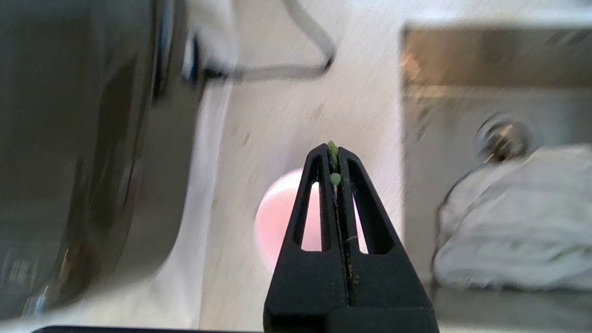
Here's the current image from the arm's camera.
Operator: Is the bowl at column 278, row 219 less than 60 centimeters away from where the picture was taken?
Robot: yes
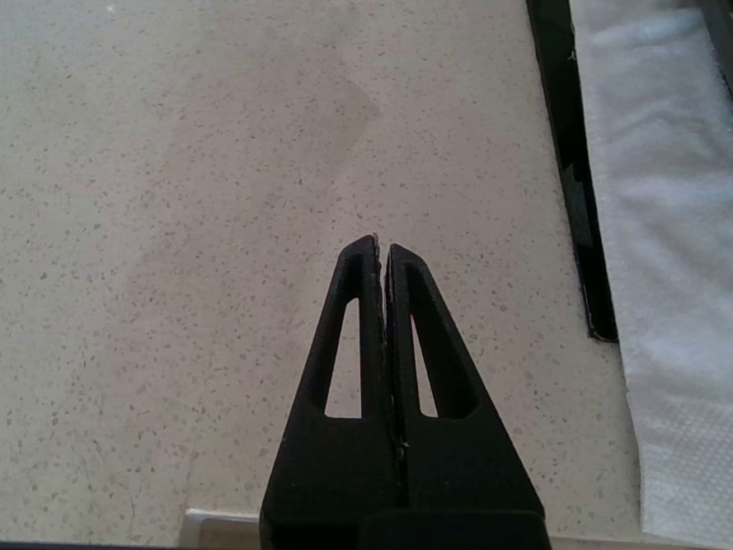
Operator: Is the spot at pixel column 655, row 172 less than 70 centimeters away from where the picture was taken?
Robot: yes
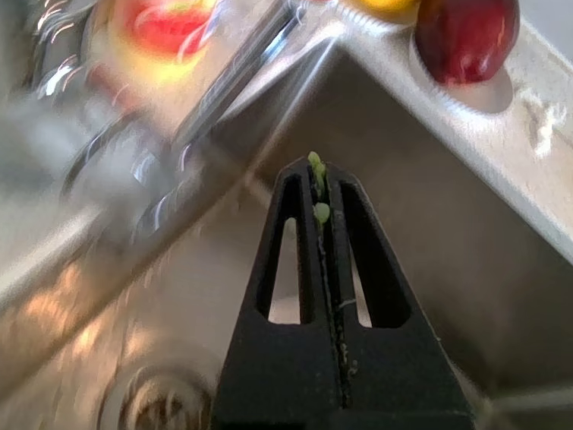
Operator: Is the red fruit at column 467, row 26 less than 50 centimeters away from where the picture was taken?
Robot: yes
